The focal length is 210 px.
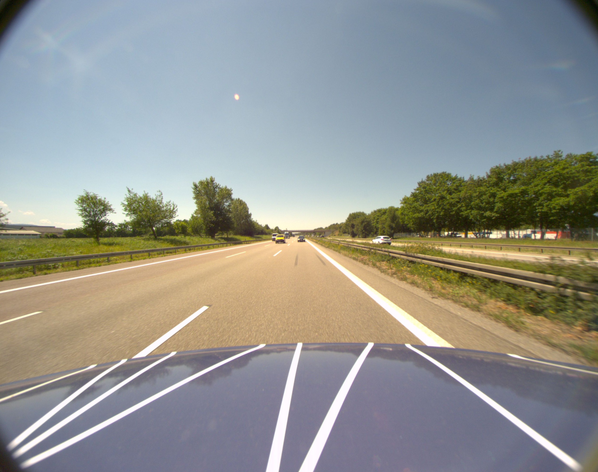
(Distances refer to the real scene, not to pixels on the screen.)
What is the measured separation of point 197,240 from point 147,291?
31453 millimetres

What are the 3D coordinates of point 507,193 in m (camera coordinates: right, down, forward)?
(33.40, -7.27, 33.79)

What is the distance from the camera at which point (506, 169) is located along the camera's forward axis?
129 ft

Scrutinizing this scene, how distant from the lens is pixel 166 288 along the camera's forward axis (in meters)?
7.11

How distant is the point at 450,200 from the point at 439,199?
2.90 metres

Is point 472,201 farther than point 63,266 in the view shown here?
Yes

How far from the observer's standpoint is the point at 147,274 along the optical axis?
10.3m

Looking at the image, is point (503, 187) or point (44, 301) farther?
point (503, 187)

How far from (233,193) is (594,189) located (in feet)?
202

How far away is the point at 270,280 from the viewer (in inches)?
316

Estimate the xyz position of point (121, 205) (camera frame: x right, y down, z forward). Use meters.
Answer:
(-22.31, -4.14, 26.23)

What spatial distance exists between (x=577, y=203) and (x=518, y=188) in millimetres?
6500

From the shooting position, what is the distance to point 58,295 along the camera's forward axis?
6711 mm

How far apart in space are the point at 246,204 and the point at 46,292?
72.5m

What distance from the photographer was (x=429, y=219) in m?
63.0

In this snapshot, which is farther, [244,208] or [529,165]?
[244,208]

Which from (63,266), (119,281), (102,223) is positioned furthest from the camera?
(102,223)

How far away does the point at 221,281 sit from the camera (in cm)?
804

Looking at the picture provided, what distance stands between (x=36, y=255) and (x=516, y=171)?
210 feet

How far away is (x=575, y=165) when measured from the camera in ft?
99.6

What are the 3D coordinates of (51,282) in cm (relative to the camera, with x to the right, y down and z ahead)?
(-1057, 189, 890)

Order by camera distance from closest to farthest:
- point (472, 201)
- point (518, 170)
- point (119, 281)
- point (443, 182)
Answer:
point (119, 281), point (518, 170), point (472, 201), point (443, 182)

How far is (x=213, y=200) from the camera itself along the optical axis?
5034cm
